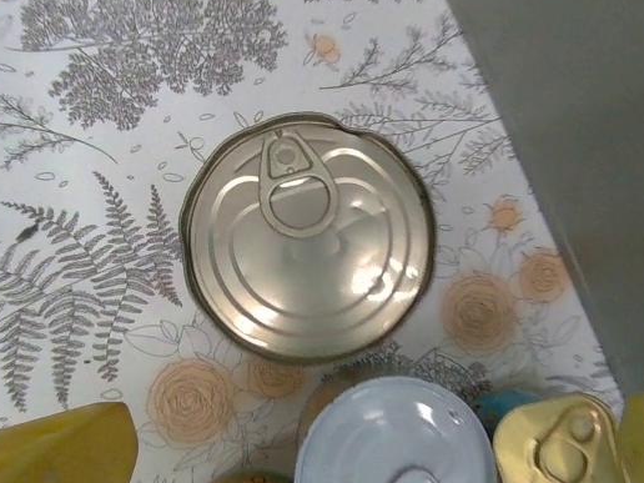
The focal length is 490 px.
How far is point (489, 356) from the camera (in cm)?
25.0
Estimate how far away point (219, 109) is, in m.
0.251
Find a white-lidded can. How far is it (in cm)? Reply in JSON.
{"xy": [395, 461], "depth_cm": 17.8}
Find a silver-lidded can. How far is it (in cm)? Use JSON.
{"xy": [307, 237], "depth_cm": 14.1}
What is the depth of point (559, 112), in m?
0.220
